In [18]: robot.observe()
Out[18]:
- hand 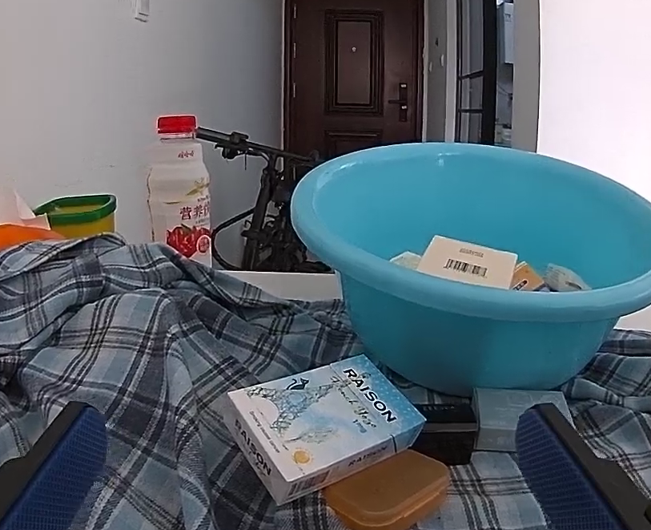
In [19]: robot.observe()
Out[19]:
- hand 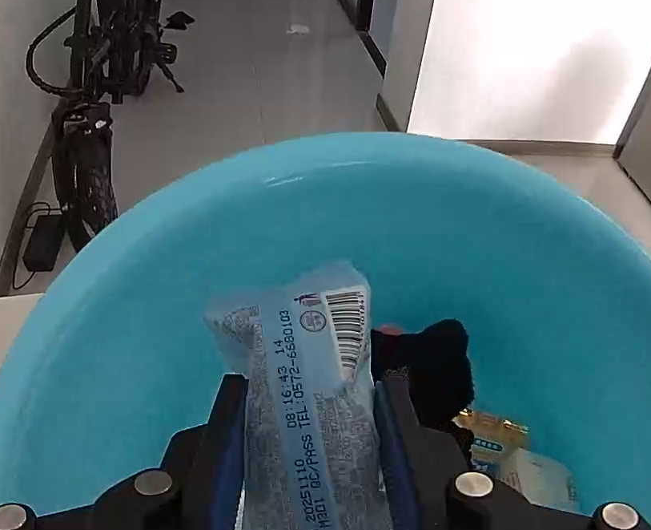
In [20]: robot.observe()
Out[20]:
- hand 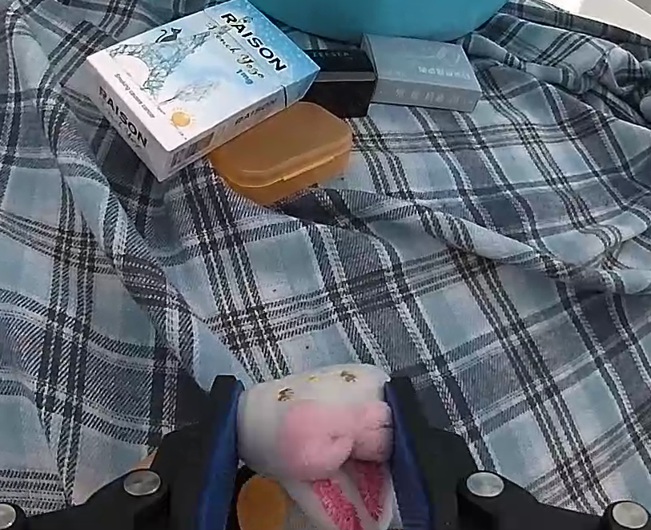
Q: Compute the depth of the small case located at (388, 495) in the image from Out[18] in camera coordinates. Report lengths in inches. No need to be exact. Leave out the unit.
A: 8
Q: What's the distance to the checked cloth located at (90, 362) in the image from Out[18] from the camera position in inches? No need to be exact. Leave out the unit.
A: 11
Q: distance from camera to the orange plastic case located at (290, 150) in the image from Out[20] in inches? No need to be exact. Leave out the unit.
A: 8
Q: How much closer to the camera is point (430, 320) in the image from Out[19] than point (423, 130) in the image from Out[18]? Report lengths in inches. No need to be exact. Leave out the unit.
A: 153
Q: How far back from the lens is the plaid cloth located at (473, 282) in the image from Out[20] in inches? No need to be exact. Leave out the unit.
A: 8
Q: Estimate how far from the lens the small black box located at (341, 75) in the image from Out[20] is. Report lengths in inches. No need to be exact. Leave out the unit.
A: 9
